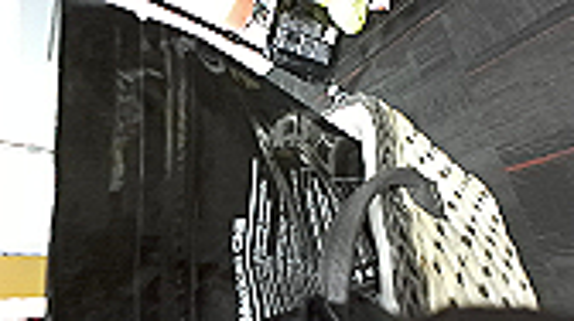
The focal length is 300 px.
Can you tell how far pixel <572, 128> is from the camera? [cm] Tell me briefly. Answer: Estimated at 70.5 centimetres.
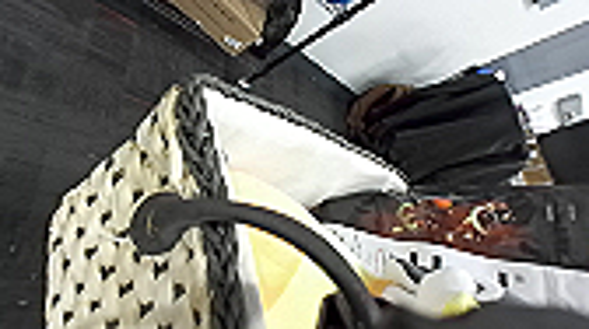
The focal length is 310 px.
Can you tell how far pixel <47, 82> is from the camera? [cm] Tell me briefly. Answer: Estimated at 85.4 centimetres.
